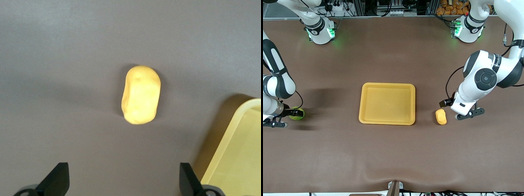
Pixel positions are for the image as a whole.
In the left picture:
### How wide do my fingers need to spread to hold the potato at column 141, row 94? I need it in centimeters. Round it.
6 cm

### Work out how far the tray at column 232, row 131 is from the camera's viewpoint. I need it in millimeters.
327 mm

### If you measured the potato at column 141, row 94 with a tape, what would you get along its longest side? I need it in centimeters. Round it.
10 cm

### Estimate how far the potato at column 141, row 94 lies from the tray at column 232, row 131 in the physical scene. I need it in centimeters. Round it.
17 cm

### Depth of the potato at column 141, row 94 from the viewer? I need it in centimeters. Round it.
29 cm

